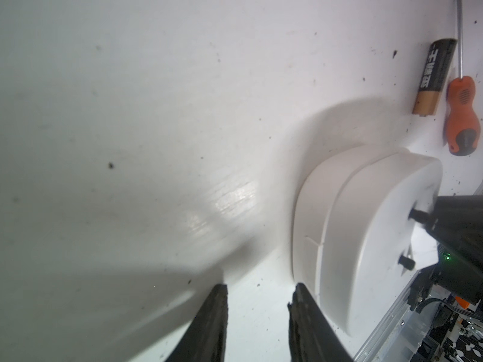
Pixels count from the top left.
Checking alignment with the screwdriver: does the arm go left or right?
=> Right.
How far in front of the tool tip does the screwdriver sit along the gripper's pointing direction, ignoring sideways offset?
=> 0.140 m.
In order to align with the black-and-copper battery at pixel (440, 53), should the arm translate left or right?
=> Right.
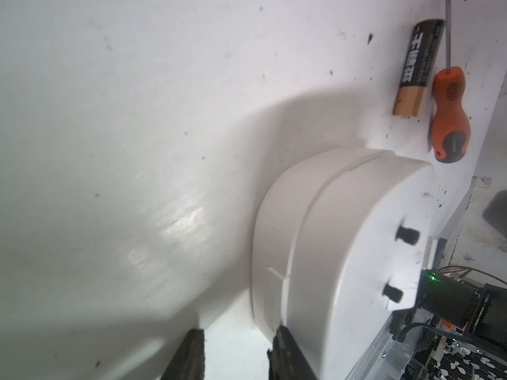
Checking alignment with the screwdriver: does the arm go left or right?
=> Right.
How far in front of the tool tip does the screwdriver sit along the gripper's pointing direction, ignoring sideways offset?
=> 0.142 m.
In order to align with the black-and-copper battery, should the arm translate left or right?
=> Right.
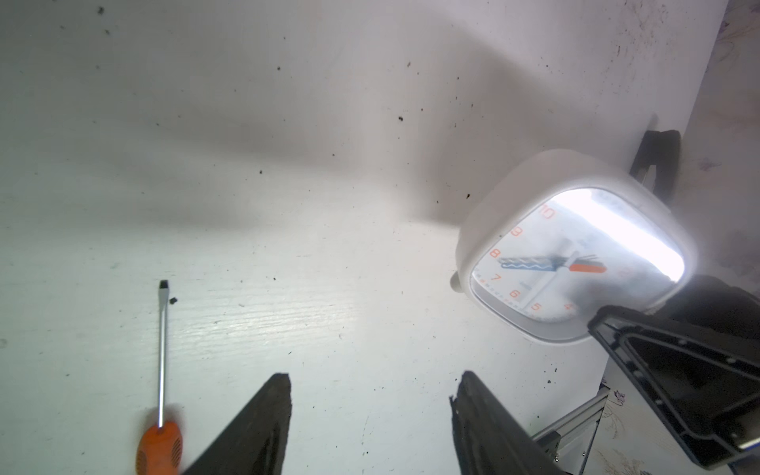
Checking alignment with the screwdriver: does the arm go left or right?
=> Left.
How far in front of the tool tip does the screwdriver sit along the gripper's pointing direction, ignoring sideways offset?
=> 0.011 m.
